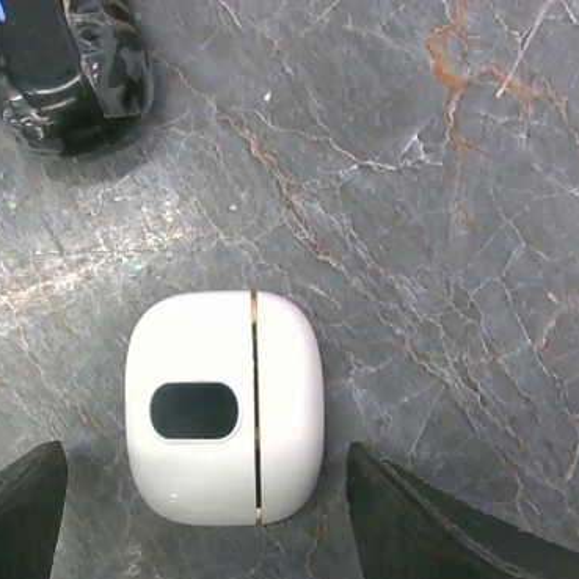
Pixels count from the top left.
Input: Tell me how far the end effector's fingertips are from the white charging case at (225, 385).
A. 8.7 cm
B. 2.6 cm
C. 4.8 cm
Output: B. 2.6 cm
Input: am i left of the glossy black case at (61, 66)
A. No
B. Yes
Output: A. No
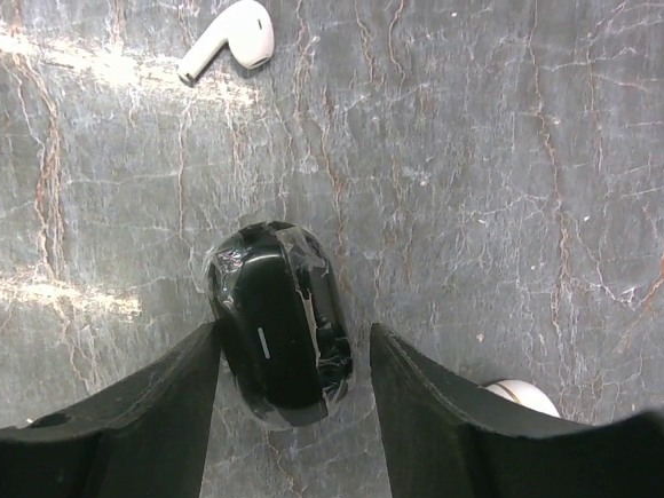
Input: Tell me how far the end effector's fingertips are from the glossy black rounded charging case at (275, 302).
A. 1.2 cm
B. 2.5 cm
Output: B. 2.5 cm
Input: am i left of the small white stemmed earbud at (242, 25)
A. Yes
B. No
Output: B. No
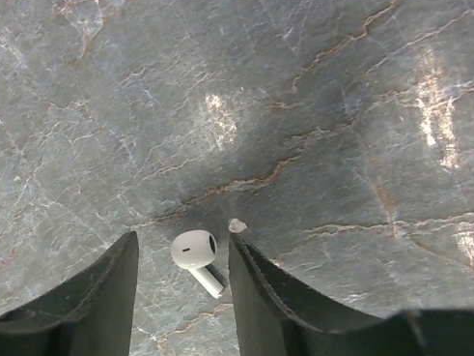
Input: Tell me how far the end effector's fingertips are from the white earbud at (194, 248). Answer in centimeters.
Output: 0.5 cm
